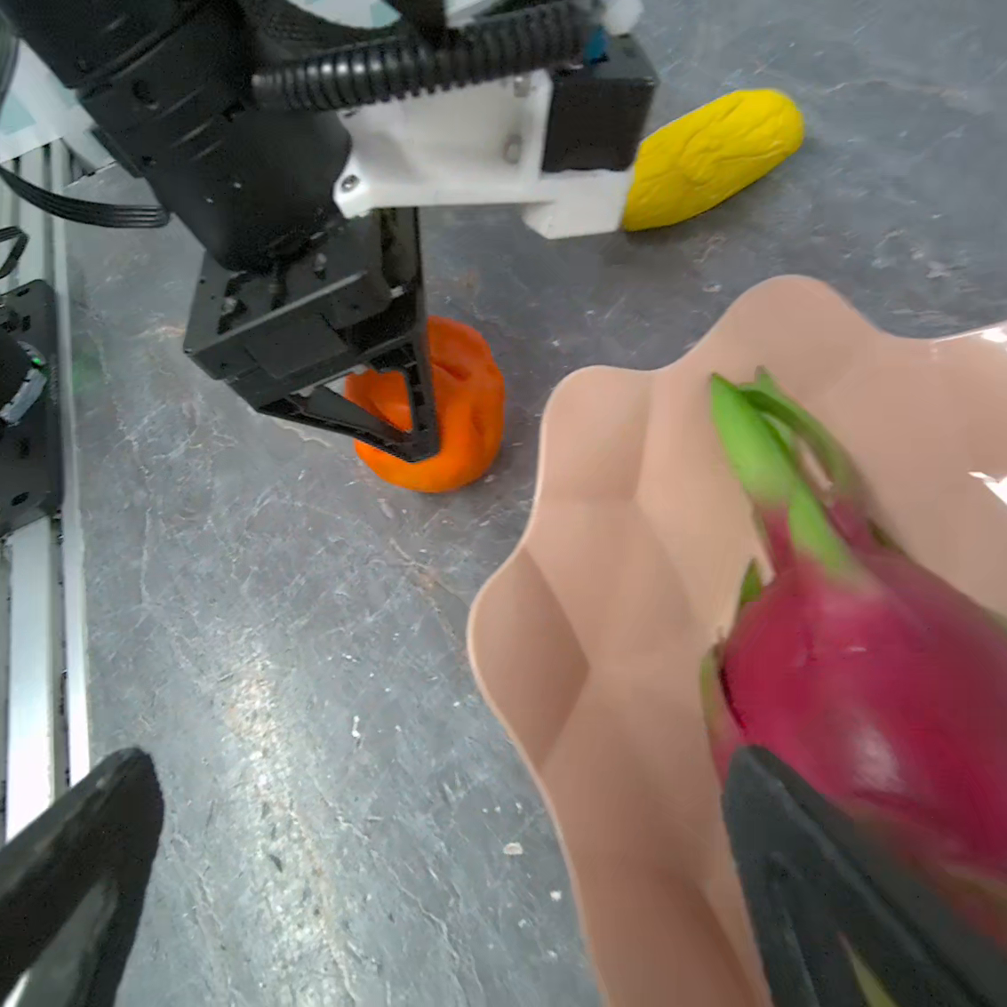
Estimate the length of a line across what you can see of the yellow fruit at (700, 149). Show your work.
Actual span ≈ 4.9 cm
Endpoints: (682, 116), (726, 197)
Span in pixels = √((726 - 682)² + (197 - 116)²) = 92 px
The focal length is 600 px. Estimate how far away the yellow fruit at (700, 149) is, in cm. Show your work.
Distance = focal length · actual span / span in pixels = 600 · 4.9 / 92 = 32.0 cm
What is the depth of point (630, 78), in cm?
16.1
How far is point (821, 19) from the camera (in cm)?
43.4
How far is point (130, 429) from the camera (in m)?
0.36
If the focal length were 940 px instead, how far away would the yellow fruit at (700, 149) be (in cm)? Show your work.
Distance = focal length · actual span / span in pixels = 940 · 4.9 / 92 = 50.1 cm
